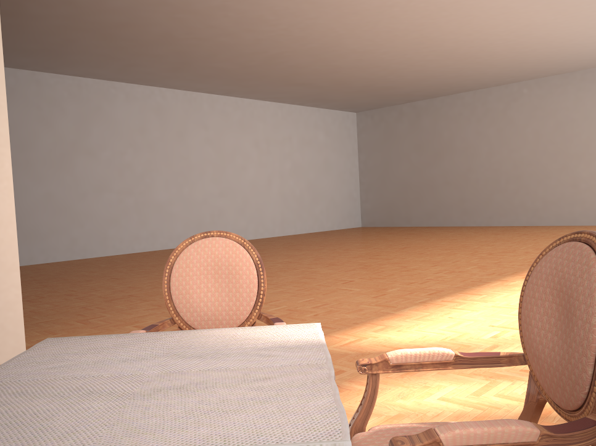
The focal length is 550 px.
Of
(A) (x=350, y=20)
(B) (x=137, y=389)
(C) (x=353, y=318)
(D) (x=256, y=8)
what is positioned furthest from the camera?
(A) (x=350, y=20)

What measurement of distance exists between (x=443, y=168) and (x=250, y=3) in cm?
1032

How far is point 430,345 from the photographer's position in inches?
146

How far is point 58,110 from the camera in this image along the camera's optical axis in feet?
38.4

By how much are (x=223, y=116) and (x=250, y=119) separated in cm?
100

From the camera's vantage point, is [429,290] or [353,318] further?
[429,290]

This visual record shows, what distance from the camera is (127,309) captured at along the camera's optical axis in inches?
222

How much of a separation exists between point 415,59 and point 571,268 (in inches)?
460

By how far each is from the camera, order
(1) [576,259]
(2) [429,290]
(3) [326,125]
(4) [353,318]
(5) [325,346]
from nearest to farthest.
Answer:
(1) [576,259], (5) [325,346], (4) [353,318], (2) [429,290], (3) [326,125]

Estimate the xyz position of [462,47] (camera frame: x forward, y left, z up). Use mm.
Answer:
(11223, -3364, 3604)

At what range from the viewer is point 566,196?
47.6ft

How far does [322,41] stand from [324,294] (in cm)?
606

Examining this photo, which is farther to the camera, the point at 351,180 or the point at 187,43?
the point at 351,180

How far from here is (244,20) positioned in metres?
8.91

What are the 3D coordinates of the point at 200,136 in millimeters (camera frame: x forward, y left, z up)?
(14356, 2562, 2270)

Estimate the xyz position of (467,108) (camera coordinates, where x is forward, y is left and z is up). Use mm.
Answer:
(16276, -5030, 3417)

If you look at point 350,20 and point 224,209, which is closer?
point 350,20

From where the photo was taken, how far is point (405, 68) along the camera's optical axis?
12.8m

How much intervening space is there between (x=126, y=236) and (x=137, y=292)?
642 cm

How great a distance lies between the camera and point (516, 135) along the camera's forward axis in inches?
603

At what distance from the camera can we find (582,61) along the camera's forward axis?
43.0ft

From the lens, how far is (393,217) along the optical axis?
18332 millimetres

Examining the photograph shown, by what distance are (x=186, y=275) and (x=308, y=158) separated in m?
15.5
